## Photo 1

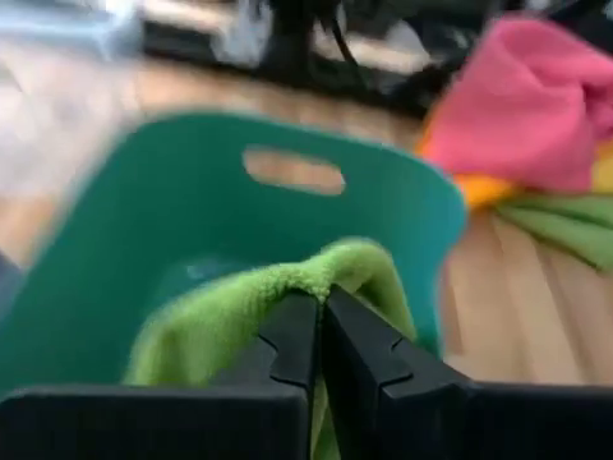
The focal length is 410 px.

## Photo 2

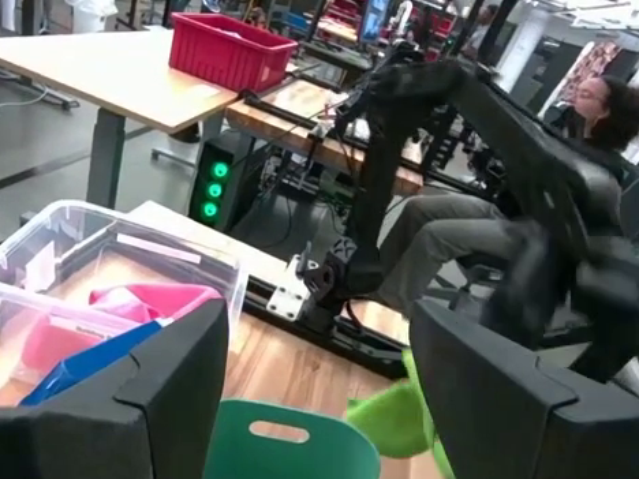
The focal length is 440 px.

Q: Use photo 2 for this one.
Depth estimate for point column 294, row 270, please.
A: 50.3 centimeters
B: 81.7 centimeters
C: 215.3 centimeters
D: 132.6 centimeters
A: B
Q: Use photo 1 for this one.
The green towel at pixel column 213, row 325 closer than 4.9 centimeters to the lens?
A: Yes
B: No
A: B
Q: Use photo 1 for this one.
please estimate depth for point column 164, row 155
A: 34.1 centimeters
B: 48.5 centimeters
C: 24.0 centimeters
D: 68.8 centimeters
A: C
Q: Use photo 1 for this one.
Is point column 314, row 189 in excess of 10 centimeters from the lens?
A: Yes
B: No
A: A
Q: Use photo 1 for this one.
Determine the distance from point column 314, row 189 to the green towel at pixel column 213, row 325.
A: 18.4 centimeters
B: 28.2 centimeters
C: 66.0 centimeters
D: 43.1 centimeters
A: A
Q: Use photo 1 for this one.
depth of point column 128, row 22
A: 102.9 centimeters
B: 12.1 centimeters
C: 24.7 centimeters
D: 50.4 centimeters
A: C
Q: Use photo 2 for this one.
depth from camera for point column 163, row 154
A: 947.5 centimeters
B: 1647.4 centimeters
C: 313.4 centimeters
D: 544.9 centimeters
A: C
